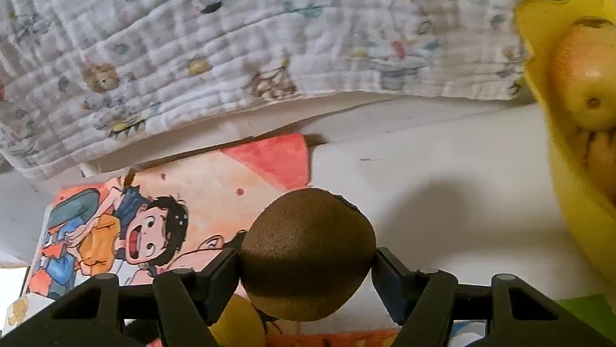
Wedging a spacer between the apple at x=595, y=76 and the brown kiwi at x=307, y=256, should it be placed just left or right of the brown kiwi at x=307, y=256 in the image?
right
If the apple at x=595, y=76 were pulled directly toward the brown kiwi at x=307, y=256, would it move to the right or left in the image?
left
Suppose the yellow bowl at x=595, y=223 gets nudged to the left in the picture; would it end up more centred?
yes
